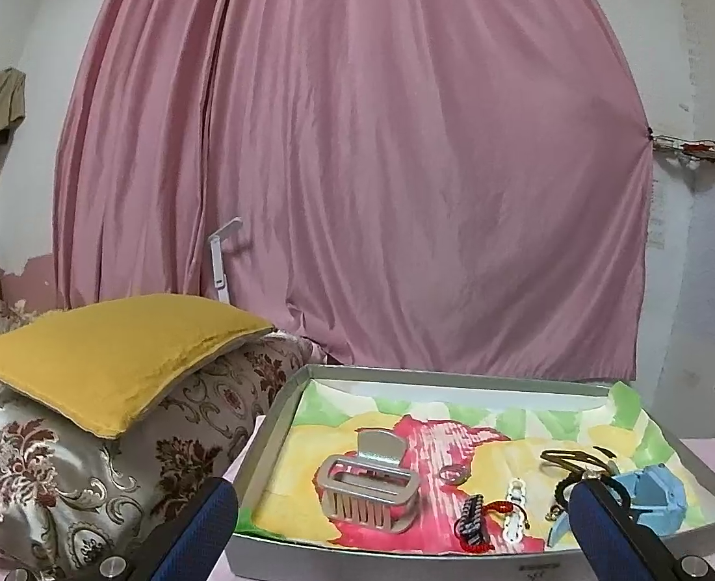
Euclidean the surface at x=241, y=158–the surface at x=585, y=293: 133.0cm
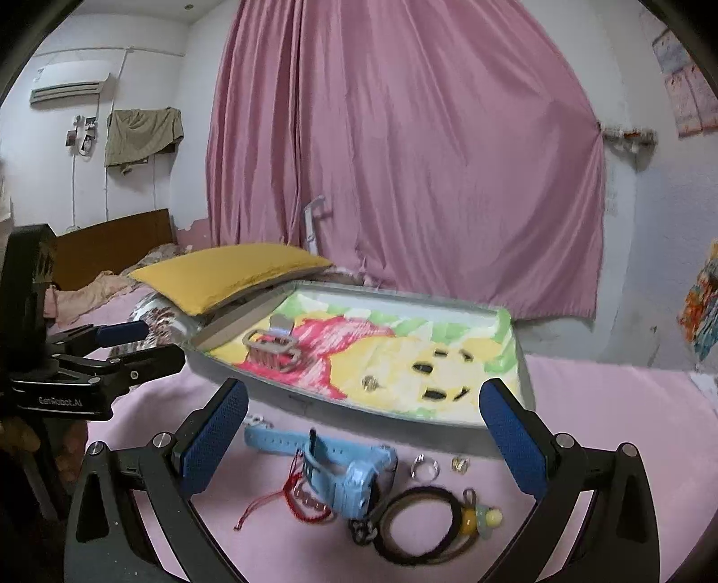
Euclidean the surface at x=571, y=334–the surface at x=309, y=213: 161.0cm
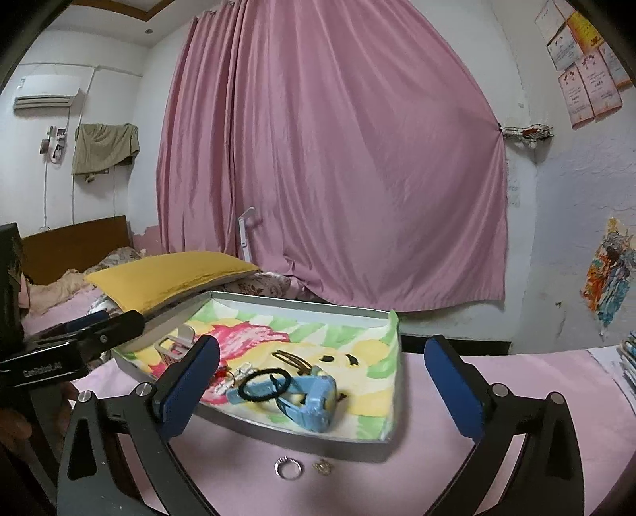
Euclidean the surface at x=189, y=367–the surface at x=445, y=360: 10.5cm
